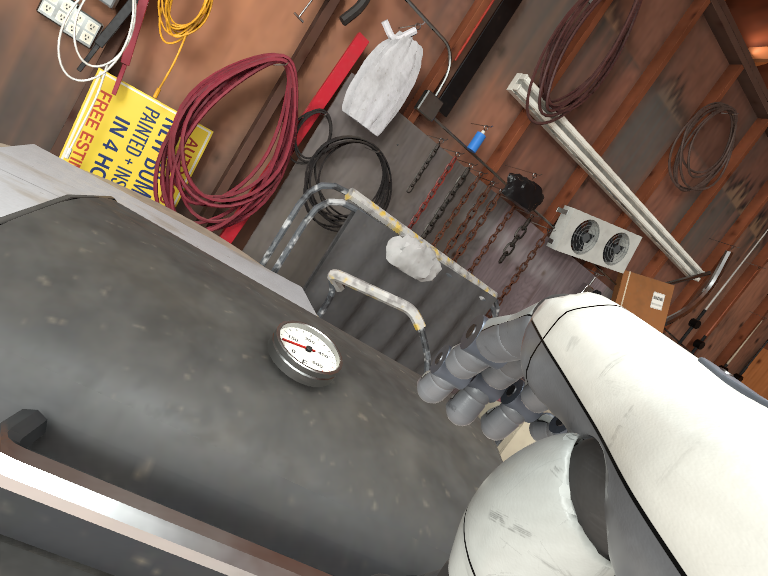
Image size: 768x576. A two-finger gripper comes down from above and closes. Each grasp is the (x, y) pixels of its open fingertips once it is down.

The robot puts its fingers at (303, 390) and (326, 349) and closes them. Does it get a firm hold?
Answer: Yes

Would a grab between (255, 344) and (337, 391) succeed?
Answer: Yes

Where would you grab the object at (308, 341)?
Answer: [[261, 332], [339, 386]]

